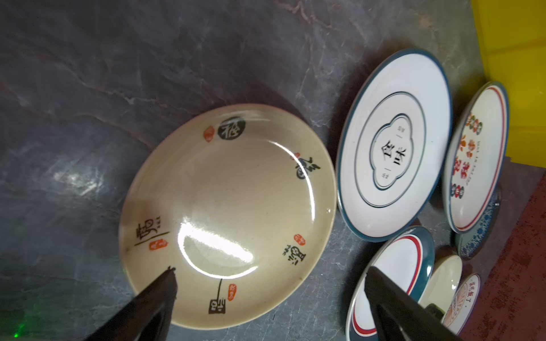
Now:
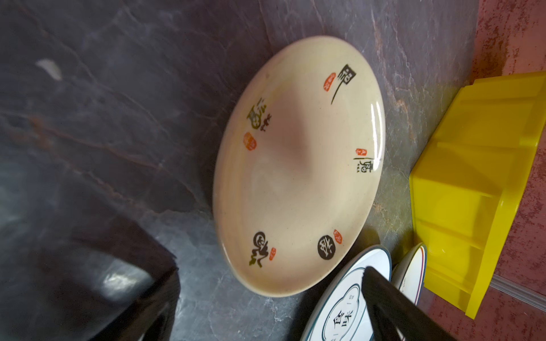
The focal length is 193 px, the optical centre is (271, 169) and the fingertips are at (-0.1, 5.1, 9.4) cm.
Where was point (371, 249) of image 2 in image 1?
[410, 52]
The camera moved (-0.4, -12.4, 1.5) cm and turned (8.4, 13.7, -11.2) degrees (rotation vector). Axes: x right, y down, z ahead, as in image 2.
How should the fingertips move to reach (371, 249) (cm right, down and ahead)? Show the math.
Match in image 1: (410, 52)
Lens distortion: small, but non-square pixels can throw off triangulation
Estimated depth ≈ 19.6 cm
Right of the camera ≈ 10.2 cm
Down from the camera ≈ 7.7 cm
Offset = (right, down, depth) − fingertips = (10.2, 7.7, 19.6) − (-0.1, 5.1, 9.4) = (10.3, 2.6, 10.2) cm
Would closing now pinch that exact spot? no
